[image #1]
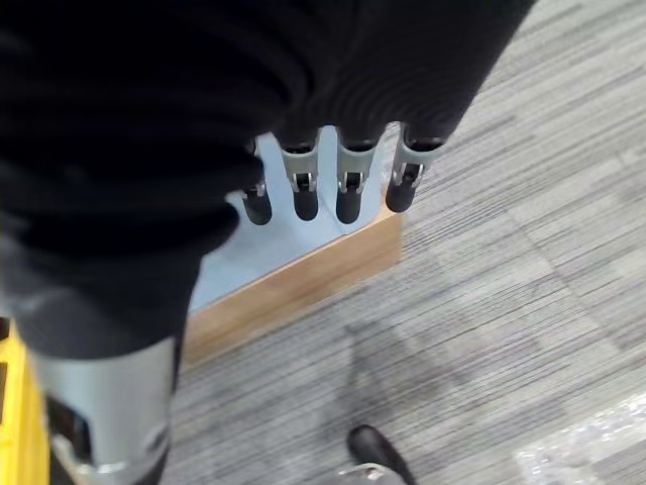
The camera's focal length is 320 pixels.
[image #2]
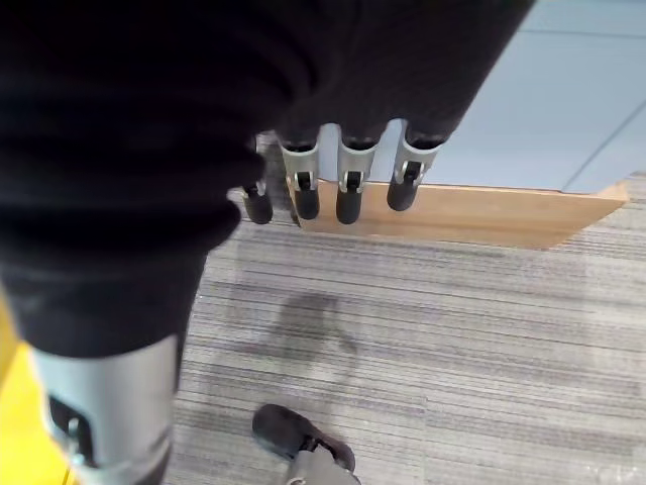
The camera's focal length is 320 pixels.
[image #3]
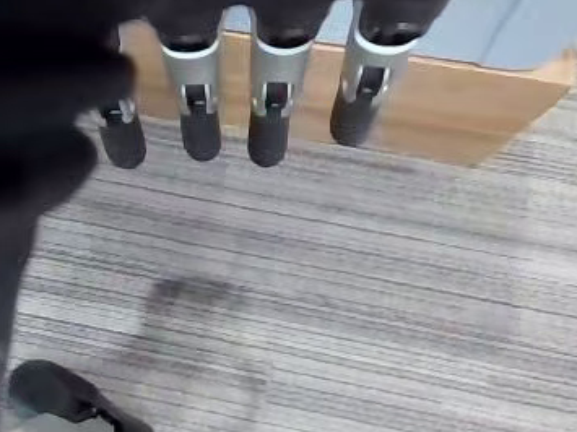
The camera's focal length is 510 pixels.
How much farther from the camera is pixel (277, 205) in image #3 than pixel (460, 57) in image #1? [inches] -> 24.2 inches
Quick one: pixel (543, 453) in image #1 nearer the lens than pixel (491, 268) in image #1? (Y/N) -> Y
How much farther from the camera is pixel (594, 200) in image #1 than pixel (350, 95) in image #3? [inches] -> 18.4 inches
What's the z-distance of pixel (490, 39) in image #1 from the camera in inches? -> 2.7 inches
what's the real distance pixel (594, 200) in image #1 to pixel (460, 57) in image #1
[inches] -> 30.0 inches
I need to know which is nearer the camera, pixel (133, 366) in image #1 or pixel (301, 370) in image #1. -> pixel (133, 366) in image #1
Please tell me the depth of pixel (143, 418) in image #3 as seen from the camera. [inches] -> 23.0 inches
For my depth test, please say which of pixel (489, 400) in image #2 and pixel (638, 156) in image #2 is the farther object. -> pixel (489, 400) in image #2
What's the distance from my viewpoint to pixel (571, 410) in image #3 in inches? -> 26.4 inches
